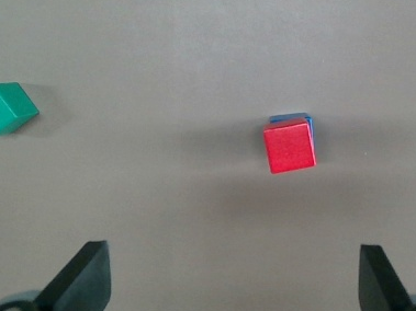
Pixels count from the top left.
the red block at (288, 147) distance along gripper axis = 29 cm
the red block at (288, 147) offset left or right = right by 4 cm
